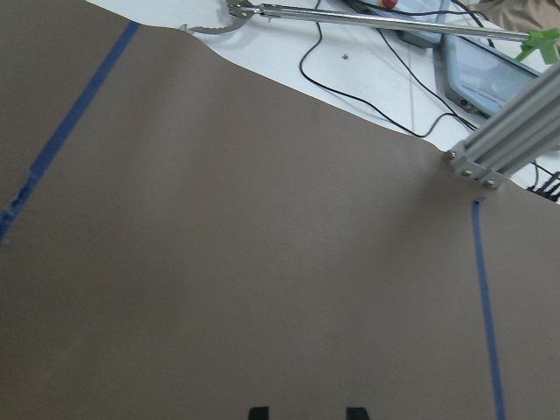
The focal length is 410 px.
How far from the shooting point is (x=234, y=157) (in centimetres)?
35.6

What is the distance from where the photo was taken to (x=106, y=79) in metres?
0.345

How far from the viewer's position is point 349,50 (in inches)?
28.10

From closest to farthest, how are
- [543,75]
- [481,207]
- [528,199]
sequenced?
[543,75]
[481,207]
[528,199]

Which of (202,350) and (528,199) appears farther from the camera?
(528,199)

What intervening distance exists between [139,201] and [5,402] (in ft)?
0.477

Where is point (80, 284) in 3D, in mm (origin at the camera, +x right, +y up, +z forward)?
(-126, -46, 258)

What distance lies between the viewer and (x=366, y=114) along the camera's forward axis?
2.104 ft

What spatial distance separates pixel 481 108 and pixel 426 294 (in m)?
0.517

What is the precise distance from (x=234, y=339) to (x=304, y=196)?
0.143m

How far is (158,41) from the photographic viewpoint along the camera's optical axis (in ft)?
1.284

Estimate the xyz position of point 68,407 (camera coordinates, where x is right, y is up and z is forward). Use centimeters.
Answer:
(-11.7, -10.8, 22.3)

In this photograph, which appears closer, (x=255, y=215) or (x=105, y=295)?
(x=105, y=295)

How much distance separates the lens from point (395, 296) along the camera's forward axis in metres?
0.347

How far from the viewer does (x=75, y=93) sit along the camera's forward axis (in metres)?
0.327

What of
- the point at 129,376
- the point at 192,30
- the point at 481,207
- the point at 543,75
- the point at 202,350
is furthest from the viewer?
the point at 192,30

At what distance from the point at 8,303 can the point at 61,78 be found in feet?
0.613

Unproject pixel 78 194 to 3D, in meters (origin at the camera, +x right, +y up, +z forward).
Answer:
(-0.142, 0.012, 0.286)

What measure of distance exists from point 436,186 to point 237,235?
24.1 cm

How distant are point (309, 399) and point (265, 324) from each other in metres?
0.058

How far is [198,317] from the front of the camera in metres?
0.275

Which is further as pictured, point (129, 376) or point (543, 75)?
point (543, 75)

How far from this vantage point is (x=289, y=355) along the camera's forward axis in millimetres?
286
